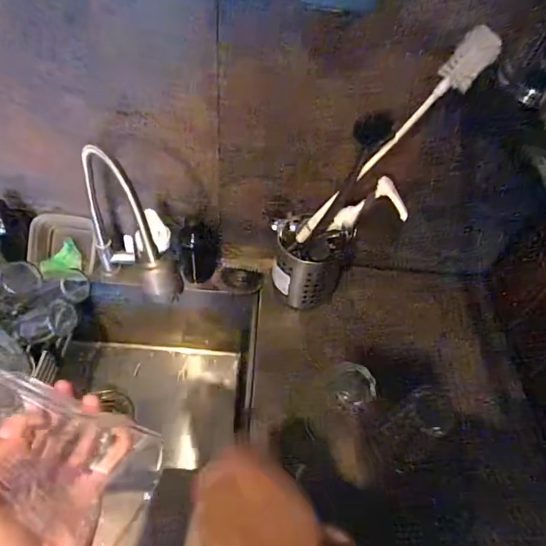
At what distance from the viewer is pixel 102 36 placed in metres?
0.531

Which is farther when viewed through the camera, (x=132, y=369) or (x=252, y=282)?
(x=132, y=369)

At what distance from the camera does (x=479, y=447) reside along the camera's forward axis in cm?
65.3

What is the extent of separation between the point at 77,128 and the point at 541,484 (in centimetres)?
83.6

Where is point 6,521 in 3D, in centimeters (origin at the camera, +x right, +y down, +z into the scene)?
(-16.3, 15.2, 25.5)

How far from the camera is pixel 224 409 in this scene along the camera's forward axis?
38.48 inches

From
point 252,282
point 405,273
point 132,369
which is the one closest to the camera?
point 405,273

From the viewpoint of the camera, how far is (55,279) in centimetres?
67.7

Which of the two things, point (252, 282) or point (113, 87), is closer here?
point (113, 87)

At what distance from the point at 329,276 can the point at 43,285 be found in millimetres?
465

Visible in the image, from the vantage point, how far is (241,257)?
0.774 metres

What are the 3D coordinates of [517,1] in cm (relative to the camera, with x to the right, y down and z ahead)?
(26.1, -29.0, 44.5)

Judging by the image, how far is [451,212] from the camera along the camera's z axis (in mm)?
569

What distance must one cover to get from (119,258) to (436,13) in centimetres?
62.2

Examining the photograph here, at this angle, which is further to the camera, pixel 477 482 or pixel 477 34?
pixel 477 482

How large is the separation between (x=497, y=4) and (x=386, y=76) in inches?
5.47

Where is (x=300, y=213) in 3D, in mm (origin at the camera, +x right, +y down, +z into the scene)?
(46, -99, 696)

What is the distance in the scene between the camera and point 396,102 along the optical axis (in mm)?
565

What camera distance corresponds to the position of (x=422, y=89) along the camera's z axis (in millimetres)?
545

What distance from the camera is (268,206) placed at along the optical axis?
2.290ft

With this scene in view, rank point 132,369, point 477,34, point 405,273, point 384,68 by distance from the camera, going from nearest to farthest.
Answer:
point 477,34 → point 384,68 → point 405,273 → point 132,369

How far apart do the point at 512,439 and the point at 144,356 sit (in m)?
0.712

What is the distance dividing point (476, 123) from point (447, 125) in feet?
0.131
